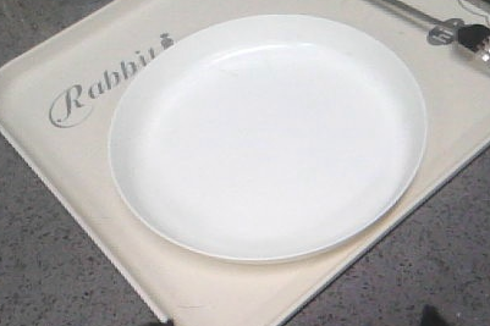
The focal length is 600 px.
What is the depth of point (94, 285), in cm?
32.3
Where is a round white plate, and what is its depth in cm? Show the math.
Location: (270, 133)
Opposite edges: (110, 139), (425, 139)
Apparent size = 425 − 110 = 315 px
True size ≈ 18.2 cm
Distance from the camera = focal length × true size ÷ apparent size = 600 × 18.2 ÷ 315 = 34.7 cm
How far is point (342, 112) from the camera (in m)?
0.367
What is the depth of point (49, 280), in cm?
32.7
